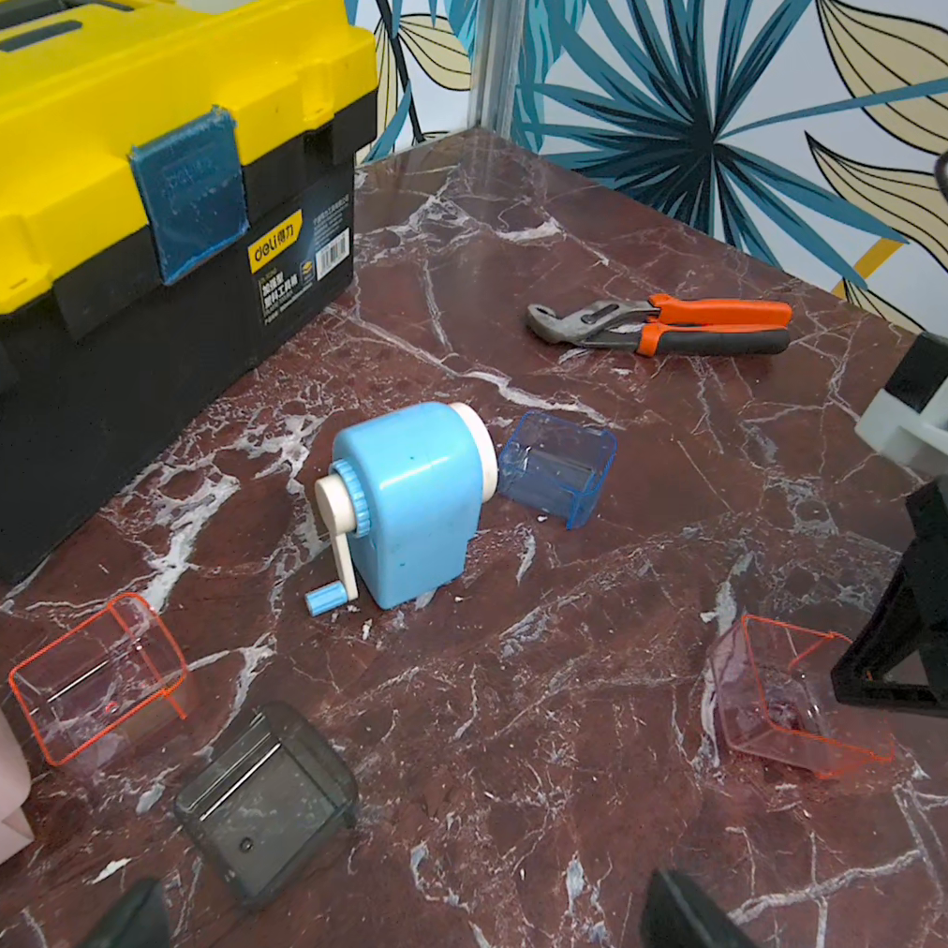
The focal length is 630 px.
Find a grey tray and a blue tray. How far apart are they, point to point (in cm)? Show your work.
Grey tray: at (264, 803), depth ≈ 26.8 cm
Blue tray: at (562, 468), depth ≈ 39.0 cm
Offset in the image plane ≈ 21.4 cm
Depth offset = 39.0 - 26.8 = 12.2 cm
Total distance = √(offset in the image plane² + depth offset²) = √(21.4² + 12.2²) = 24.6 cm
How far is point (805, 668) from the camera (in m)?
0.318
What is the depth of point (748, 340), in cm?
46.0
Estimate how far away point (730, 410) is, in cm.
43.6
